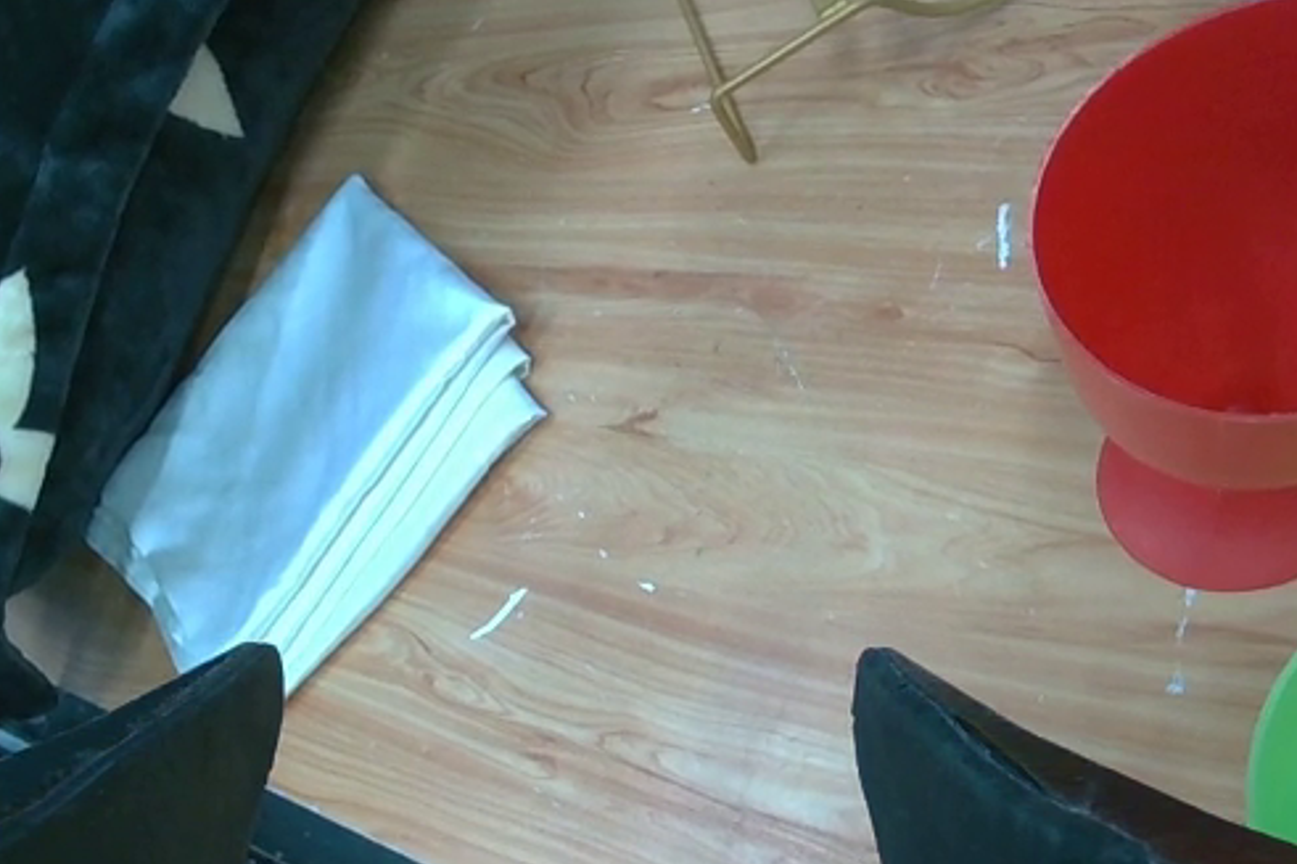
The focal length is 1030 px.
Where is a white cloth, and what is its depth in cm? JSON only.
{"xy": [342, 416], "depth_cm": 50.3}
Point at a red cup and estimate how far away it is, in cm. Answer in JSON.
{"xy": [1245, 204], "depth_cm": 22.9}
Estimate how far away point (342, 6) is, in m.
0.549
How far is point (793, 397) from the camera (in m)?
0.401
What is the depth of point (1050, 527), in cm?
34.2
